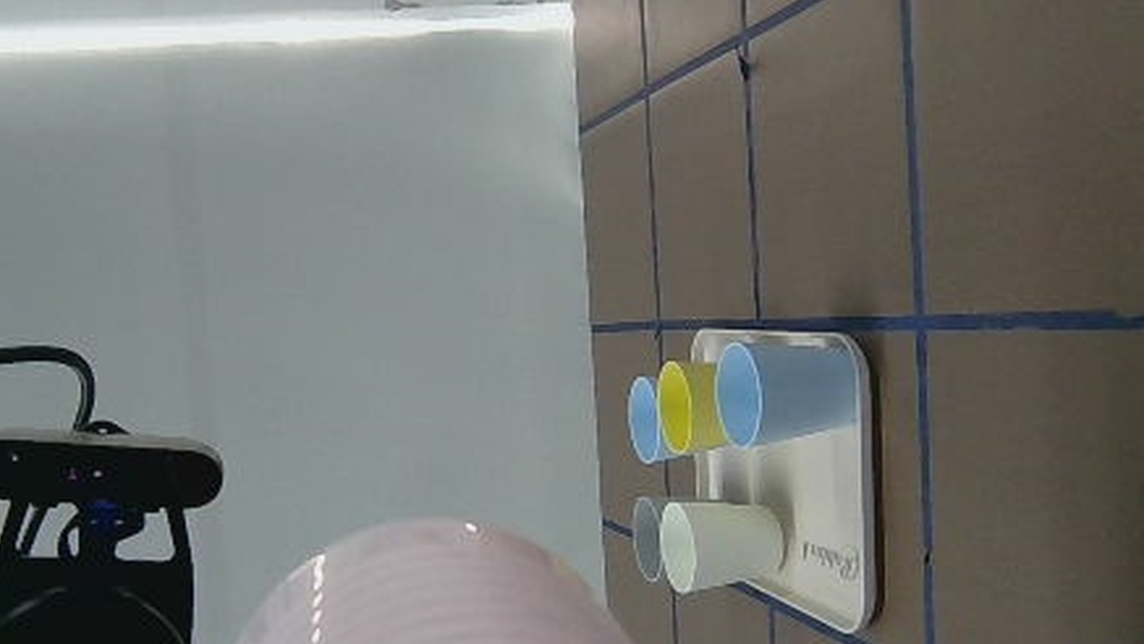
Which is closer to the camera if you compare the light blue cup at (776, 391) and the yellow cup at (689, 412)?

light blue cup

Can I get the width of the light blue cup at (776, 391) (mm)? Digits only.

64

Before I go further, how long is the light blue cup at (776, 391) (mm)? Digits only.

94

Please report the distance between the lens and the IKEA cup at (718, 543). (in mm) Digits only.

995

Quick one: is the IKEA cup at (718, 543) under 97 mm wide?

Yep

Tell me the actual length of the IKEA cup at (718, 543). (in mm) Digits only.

100

